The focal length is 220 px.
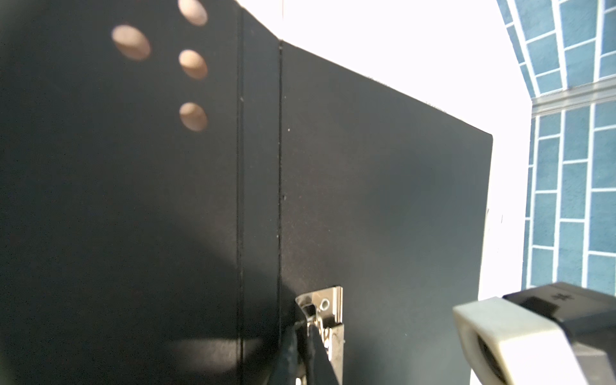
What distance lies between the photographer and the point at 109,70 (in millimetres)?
60

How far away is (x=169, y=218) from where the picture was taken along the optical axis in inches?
2.69

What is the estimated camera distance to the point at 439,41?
0.195m

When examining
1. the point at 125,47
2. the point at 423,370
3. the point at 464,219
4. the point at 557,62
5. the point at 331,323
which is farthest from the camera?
the point at 557,62

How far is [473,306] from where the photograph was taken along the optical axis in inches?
3.59

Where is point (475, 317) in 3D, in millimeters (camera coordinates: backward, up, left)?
(-83, -39, -69)

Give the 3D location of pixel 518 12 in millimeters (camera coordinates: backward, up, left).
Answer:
(-335, 285, -338)

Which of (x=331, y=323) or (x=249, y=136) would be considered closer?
(x=249, y=136)

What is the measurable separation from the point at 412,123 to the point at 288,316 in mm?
143

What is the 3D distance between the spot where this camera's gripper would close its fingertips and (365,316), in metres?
0.050

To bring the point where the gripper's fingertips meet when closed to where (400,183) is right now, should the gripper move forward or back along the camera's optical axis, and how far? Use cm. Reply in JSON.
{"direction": "forward", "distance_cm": 4.9}

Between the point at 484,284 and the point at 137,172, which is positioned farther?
the point at 484,284

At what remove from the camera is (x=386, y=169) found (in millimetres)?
134

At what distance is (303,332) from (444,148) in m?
0.177

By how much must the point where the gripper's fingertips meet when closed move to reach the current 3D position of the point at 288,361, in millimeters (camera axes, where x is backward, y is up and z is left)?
(23, 4, 3)

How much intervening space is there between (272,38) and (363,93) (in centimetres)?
5.9

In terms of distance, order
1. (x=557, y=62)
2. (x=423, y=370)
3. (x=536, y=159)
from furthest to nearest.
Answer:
(x=536, y=159)
(x=557, y=62)
(x=423, y=370)

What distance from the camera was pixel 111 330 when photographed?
61 millimetres

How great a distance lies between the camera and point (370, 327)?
127 mm

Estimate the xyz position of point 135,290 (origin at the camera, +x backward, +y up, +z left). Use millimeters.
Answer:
(-64, -23, 49)

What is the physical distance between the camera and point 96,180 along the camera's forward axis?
59 mm

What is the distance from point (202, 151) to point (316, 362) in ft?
0.249

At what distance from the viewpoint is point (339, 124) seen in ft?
0.364

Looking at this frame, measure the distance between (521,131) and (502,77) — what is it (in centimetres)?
18.7

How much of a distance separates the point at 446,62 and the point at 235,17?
21.6cm

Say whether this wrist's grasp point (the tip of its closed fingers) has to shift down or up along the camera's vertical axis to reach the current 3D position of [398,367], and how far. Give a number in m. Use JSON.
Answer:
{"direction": "down", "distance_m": 0.051}

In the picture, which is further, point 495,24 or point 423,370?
point 495,24
